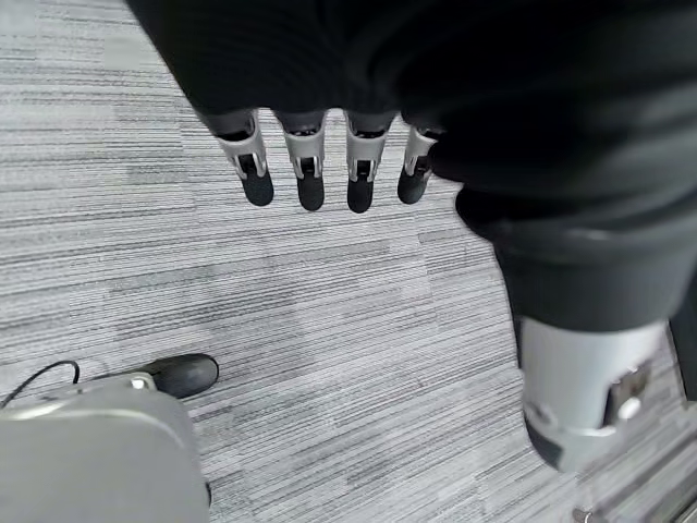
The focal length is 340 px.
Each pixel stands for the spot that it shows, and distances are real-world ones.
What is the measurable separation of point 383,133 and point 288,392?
0.58m

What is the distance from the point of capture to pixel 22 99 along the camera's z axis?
509 mm

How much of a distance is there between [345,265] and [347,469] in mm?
399

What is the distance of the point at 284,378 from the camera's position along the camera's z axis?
0.63m

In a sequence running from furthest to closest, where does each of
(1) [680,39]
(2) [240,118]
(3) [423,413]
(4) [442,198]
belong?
(4) [442,198] → (3) [423,413] → (2) [240,118] → (1) [680,39]

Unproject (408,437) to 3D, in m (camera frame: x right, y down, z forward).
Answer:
(0.112, 0.332, 0.724)

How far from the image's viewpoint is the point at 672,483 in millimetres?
1143

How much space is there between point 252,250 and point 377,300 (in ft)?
0.91

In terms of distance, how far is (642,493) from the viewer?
1056mm

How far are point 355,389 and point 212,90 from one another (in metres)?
0.66

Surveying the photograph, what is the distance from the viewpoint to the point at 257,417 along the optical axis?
605 millimetres

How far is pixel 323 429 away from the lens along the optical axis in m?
0.65

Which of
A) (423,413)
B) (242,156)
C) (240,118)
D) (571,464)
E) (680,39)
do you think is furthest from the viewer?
(423,413)

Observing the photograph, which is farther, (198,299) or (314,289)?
(314,289)

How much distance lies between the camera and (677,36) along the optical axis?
3.9 centimetres

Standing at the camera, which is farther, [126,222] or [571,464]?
[126,222]

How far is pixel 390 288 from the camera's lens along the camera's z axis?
75.0 cm

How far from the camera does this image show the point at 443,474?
0.75 meters

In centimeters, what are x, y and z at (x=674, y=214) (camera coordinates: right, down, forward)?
(4.2, -0.9, 4.5)

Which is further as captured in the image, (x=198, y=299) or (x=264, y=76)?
(x=198, y=299)

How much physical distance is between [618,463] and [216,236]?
1.27 metres

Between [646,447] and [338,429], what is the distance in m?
1.08

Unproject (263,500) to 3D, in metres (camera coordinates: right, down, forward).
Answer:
(-0.162, 0.381, 0.594)
